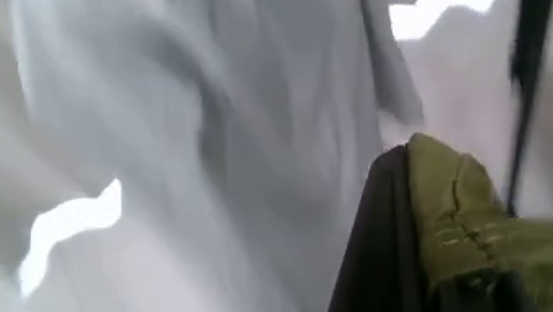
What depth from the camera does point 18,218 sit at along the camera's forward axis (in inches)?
49.37

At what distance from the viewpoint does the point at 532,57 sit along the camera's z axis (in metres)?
0.663

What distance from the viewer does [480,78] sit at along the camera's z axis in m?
1.277

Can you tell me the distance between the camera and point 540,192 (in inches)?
41.83

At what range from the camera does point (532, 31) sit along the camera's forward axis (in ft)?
2.068

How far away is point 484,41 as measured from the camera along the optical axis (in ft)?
4.409

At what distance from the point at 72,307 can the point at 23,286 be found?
0.148 m

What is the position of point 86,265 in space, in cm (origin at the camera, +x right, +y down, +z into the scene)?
(-42.2, 25.0, 127.2)

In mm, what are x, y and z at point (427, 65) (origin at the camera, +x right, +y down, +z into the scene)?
(395, -236, 1344)

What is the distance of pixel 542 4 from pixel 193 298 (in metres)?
0.882

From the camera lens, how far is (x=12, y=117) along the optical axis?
1.091 metres

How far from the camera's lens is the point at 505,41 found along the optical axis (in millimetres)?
1324

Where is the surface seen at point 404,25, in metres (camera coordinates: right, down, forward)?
(0.353, -0.358, 1.421)

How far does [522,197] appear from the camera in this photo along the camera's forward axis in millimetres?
1066
